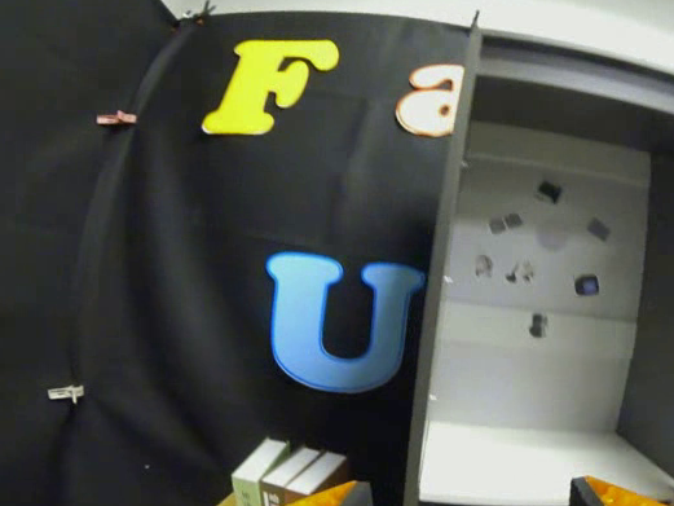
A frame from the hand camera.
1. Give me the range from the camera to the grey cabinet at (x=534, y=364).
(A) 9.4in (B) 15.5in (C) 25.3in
(C)
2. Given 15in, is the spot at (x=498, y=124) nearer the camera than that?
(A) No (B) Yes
(A)
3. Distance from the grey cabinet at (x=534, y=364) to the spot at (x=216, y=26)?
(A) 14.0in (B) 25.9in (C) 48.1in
(C)
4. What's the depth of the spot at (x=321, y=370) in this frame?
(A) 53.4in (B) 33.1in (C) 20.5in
(B)
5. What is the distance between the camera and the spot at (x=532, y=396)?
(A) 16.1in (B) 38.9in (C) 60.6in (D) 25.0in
(D)
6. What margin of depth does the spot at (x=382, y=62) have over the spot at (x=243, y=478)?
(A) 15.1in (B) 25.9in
(A)
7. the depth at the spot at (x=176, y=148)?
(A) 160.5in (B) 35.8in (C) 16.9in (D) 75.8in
(B)
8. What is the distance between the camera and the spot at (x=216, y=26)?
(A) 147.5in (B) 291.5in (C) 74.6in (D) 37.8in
(D)
